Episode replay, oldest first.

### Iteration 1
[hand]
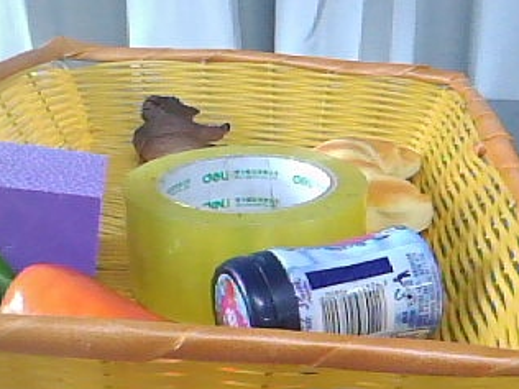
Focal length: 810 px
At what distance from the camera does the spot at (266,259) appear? 30.6 cm.
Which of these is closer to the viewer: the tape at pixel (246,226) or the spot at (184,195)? The tape at pixel (246,226).
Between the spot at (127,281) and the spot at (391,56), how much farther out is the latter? 35.1 cm.

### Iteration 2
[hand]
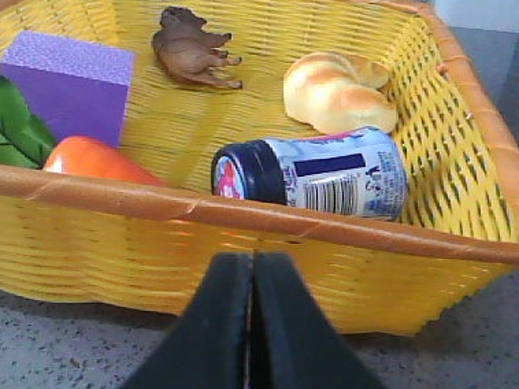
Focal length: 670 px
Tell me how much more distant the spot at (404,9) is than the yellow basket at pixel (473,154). 22.8 cm.
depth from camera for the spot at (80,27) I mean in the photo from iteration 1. 78.0 cm.
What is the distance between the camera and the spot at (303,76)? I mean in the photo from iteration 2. 43.6 cm.
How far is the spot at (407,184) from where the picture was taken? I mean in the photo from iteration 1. 41.9 cm.
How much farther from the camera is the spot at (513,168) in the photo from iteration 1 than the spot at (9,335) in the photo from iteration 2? 10.2 cm.
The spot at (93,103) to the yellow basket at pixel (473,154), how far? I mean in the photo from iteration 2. 18.2 cm.
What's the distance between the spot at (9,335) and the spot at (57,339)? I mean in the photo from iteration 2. 1.9 cm.
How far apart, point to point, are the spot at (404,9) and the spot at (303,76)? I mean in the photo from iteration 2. 15.7 cm.
